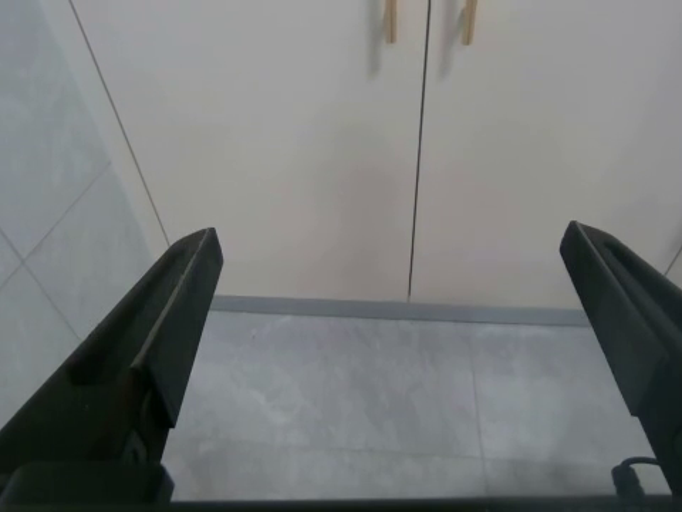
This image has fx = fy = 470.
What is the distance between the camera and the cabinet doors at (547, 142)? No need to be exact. 61 cm or so.
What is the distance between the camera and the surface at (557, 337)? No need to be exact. 92 cm or so.
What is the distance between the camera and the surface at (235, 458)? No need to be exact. 80 cm or so.
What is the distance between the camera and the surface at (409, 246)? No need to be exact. 77 cm or so.
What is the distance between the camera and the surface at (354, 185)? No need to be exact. 69 cm or so.
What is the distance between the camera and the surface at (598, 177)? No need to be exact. 63 cm or so.
